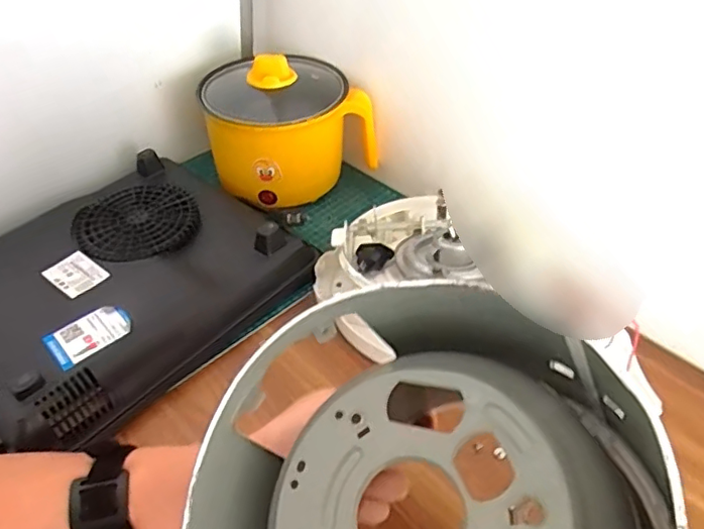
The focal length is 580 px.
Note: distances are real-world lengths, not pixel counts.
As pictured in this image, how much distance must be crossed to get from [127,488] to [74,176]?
359mm

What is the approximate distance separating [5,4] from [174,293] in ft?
1.015

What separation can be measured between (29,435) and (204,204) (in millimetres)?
289

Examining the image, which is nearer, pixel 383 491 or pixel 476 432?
pixel 476 432

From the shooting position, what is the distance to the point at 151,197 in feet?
2.034

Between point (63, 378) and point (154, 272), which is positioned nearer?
point (63, 378)

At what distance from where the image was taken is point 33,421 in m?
0.445

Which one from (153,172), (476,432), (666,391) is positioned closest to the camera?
(476,432)

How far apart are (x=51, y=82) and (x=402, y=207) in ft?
1.167

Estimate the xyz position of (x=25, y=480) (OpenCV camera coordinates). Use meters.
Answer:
(-0.211, 0.139, 0.366)

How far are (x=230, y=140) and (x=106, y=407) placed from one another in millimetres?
294

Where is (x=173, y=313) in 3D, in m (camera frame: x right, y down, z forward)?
(-0.172, 0.047, 0.550)

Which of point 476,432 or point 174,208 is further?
point 174,208

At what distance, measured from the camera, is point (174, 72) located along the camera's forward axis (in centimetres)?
66.9

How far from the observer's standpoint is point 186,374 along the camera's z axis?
20.33 inches

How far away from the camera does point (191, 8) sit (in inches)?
22.39

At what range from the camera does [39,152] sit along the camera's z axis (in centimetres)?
51.4

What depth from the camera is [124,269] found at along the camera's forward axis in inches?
21.76

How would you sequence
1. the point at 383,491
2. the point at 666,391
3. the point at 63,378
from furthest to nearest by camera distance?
1. the point at 666,391
2. the point at 63,378
3. the point at 383,491

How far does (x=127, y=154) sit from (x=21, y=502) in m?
0.398

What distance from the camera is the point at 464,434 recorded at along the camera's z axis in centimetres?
26.1

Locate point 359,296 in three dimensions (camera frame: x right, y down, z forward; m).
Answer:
(0.004, 0.016, 0.297)

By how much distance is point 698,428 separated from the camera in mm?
499
